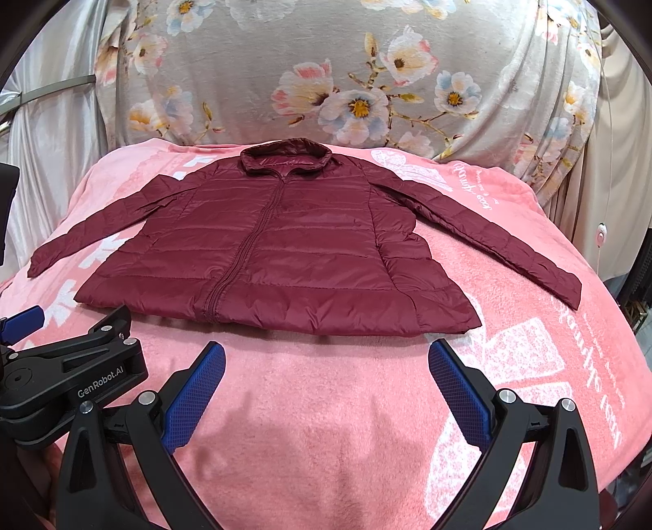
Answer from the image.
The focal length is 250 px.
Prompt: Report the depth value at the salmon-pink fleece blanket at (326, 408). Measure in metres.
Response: 0.184 metres

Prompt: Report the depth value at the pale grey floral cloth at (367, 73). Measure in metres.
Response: 0.538 metres

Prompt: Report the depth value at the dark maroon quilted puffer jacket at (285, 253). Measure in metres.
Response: 0.277 metres

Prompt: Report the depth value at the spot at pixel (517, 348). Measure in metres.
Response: 0.226 metres

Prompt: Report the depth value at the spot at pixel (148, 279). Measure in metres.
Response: 0.222 metres

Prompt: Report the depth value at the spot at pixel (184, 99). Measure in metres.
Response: 0.553 metres

